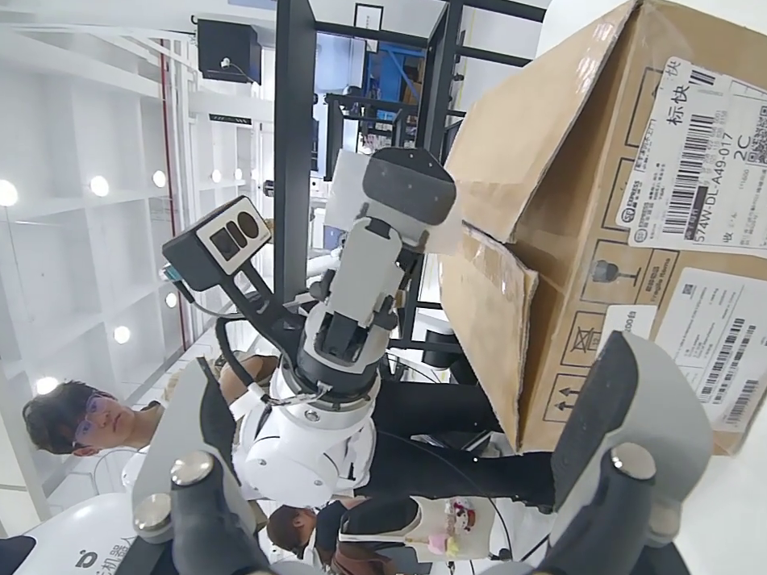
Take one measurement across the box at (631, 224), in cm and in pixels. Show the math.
Physical size ~ 23.9 cm
Opposite edges: (543, 449), (714, 17)
Size in the image = sqrt((714 - 543)**2 + (449 - 17)**2) = 465 px
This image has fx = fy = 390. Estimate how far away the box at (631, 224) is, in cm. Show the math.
Depth = focal length * physical size / size in the image = 390 * 23.9 / 465 = 20.0 cm
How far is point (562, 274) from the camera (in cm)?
21.1
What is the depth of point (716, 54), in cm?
16.9
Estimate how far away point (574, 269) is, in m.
0.20
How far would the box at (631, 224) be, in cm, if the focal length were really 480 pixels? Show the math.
Depth = focal length * physical size / size in the image = 480 * 23.9 / 465 = 24.7 cm
